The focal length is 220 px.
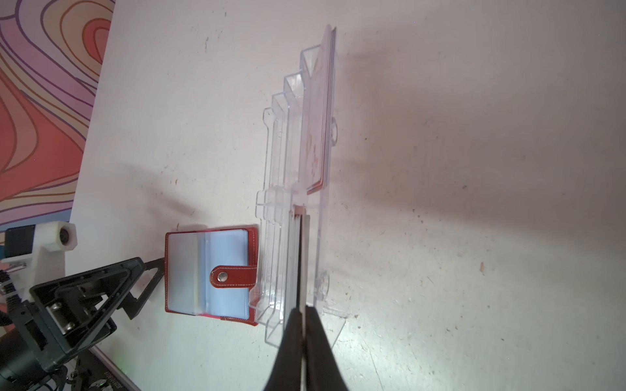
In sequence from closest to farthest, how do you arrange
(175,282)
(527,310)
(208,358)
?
(527,310) < (208,358) < (175,282)

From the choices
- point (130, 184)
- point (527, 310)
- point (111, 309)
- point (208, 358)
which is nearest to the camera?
point (527, 310)

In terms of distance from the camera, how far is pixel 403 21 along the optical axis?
0.217 m

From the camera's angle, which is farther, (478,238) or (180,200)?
(180,200)

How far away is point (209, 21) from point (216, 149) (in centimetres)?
19.6

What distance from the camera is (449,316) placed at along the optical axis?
18.0 cm

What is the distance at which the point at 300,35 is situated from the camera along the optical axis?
0.869 feet

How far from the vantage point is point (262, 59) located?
0.937ft

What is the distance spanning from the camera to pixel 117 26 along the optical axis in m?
0.454

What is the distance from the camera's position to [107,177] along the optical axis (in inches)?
16.21

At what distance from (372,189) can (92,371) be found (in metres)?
0.515

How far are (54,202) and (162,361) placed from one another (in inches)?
16.42

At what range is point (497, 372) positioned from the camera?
16.5 centimetres

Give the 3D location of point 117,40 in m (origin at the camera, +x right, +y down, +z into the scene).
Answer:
(-0.374, -0.298, 0.448)

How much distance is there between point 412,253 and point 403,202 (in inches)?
1.71

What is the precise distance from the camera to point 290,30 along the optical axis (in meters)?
0.272

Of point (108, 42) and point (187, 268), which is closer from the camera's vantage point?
point (187, 268)

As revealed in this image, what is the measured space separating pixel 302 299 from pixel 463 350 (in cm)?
17.2

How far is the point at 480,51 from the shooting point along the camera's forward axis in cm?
18.8

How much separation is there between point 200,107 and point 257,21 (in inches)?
5.37

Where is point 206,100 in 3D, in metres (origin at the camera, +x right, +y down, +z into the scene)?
(-0.138, -0.129, 0.321)

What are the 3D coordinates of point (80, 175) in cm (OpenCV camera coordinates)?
(-46.0, -3.9, 45.6)

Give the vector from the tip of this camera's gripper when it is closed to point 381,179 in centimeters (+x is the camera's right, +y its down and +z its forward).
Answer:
(7.9, -6.5, 11.8)

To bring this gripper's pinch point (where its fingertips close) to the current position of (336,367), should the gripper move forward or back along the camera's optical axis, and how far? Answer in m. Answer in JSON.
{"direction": "back", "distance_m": 0.032}

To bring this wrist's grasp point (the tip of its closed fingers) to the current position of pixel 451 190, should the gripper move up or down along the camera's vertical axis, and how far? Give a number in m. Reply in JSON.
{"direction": "up", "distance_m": 0.054}

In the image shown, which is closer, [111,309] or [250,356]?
[111,309]

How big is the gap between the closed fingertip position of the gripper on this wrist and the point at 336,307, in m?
0.140
